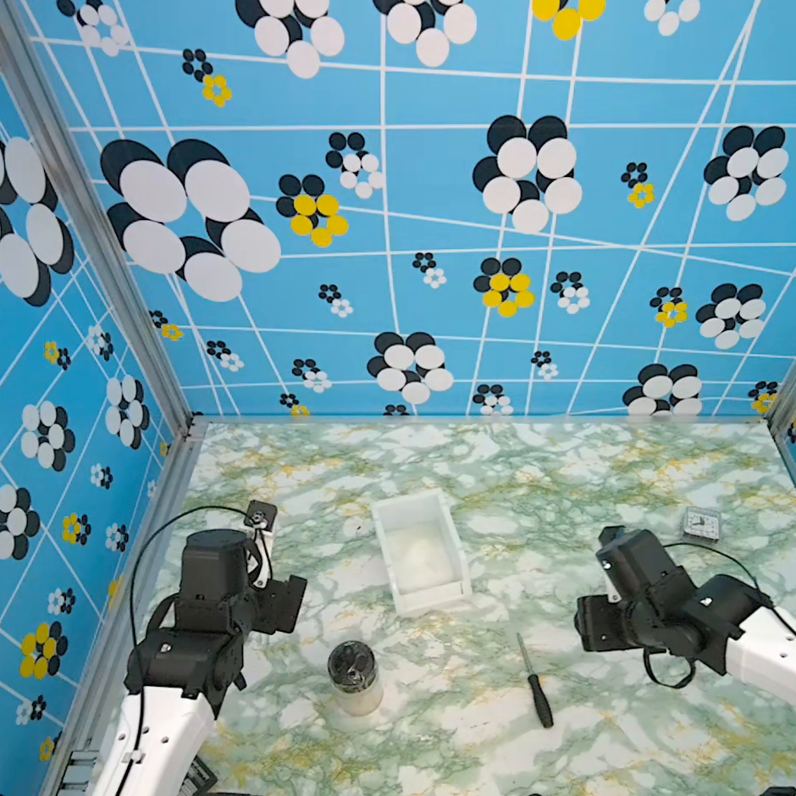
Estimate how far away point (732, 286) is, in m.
1.039
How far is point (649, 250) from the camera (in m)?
0.992
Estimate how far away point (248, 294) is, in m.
1.058
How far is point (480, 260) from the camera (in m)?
1.014
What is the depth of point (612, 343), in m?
1.135
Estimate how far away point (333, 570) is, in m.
1.018
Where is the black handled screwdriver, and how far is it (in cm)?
(532, 677), 89.4 cm
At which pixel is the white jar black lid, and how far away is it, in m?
(352, 667), 0.798 m
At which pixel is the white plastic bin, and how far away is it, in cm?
(425, 558), 102.8 cm
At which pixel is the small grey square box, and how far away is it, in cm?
(704, 524), 104.2 cm
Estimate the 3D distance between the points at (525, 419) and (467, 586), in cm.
45.0
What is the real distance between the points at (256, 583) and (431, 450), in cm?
53.8
